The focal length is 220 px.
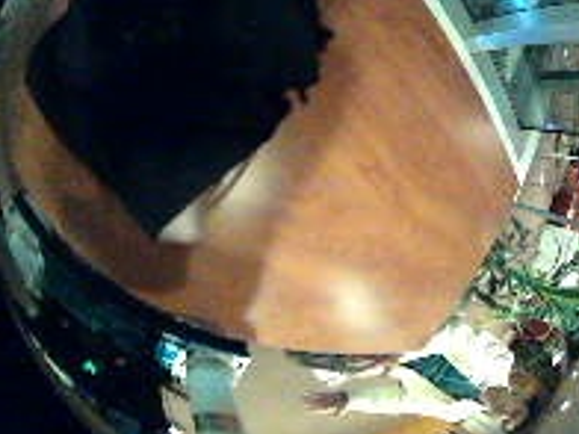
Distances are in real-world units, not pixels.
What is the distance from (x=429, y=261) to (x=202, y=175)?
0.437 metres

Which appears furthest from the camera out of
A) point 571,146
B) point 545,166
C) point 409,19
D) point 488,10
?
point 571,146

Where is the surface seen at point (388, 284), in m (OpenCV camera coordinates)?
(0.176, 0.138, 0.404)

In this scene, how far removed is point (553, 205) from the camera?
2.347 meters

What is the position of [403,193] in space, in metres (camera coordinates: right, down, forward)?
(0.179, -0.031, 0.325)

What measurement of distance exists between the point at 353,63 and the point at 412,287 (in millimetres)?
445

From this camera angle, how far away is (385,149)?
28.6cm

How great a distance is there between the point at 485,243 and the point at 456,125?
0.393 m

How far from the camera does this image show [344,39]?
0.211 meters

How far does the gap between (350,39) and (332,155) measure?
15.4cm

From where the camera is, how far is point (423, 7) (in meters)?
0.193

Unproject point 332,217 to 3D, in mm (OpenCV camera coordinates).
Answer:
(58, 1, 313)

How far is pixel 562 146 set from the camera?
181.9 cm

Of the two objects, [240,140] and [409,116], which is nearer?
[240,140]

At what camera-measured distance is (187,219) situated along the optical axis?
0.901 ft

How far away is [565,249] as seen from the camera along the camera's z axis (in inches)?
80.68

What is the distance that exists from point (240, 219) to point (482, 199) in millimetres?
513

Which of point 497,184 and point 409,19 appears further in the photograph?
point 497,184

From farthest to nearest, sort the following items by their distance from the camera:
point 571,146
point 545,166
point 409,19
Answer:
point 571,146 > point 545,166 > point 409,19

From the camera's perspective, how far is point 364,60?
22.6 centimetres

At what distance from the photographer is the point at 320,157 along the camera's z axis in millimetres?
274

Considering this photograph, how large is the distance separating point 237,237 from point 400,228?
254 mm

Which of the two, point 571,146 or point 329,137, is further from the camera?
point 571,146
